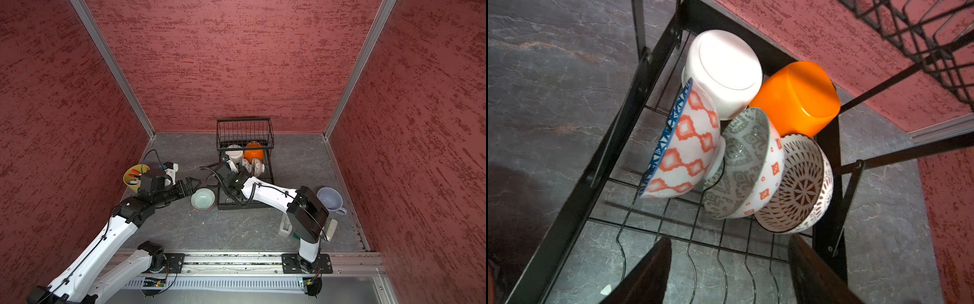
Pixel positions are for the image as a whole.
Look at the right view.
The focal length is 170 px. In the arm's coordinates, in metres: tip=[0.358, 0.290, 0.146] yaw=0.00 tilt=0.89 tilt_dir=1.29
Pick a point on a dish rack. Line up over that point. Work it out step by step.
Dish rack: pixel (593, 171)
Spot straight below the gripper: (693, 231)
Offset right in the picture ≈ -0.093 m
Offset up in the picture ≈ 0.047 m
Picture right, in the arm's axes = (cos(yaw), sin(yaw)) = (cos(0.00), sin(0.00)) = (1.000, 0.000)
Picture up, in the arm's axes = (-sin(yaw), cos(yaw)) = (0.000, 1.000)
Move = offset right × picture right + offset up × picture up = -0.093 × (1.000, 0.000) + 0.047 × (0.000, 1.000) = (-0.093, 0.047) m
Target = tip + move = (0.358, 0.290) + (-0.093, 0.047) = (0.265, 0.337) m
Length of the move = √((-0.093)² + 0.047²) = 0.104 m
Lined up before the move (within 0.02 m)? 0.104 ≥ 0.02, so no
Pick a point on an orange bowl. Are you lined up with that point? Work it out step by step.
Orange bowl: pixel (795, 100)
Spot straight below the gripper: (693, 231)
Offset right in the picture ≈ 0.099 m
Offset up in the picture ≈ 0.137 m
Picture right, in the arm's axes = (cos(yaw), sin(yaw)) = (cos(0.00), sin(0.00)) = (1.000, 0.000)
Picture up, in the arm's axes = (-sin(yaw), cos(yaw)) = (0.000, 1.000)
Move = offset right × picture right + offset up × picture up = 0.099 × (1.000, 0.000) + 0.137 × (0.000, 1.000) = (0.099, 0.137) m
Target = tip + move = (0.358, 0.290) + (0.099, 0.137) = (0.457, 0.427) m
Length of the move = √(0.099² + 0.137²) = 0.169 m
Lined up (within 0.02 m)? 0.169 ≥ 0.02, so no
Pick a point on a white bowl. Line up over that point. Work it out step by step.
White bowl: pixel (722, 71)
Spot straight below the gripper: (693, 231)
Offset right in the picture ≈ 0.013 m
Offset up in the picture ≈ 0.169 m
Picture right, in the arm's axes = (cos(yaw), sin(yaw)) = (cos(0.00), sin(0.00)) = (1.000, 0.000)
Picture up, in the arm's axes = (-sin(yaw), cos(yaw)) = (0.000, 1.000)
Move = offset right × picture right + offset up × picture up = 0.013 × (1.000, 0.000) + 0.169 × (0.000, 1.000) = (0.013, 0.169) m
Target = tip + move = (0.358, 0.290) + (0.013, 0.169) = (0.371, 0.459) m
Length of the move = √(0.013² + 0.169²) = 0.169 m
Lined up before the move (within 0.02 m)? 0.169 ≥ 0.02, so no
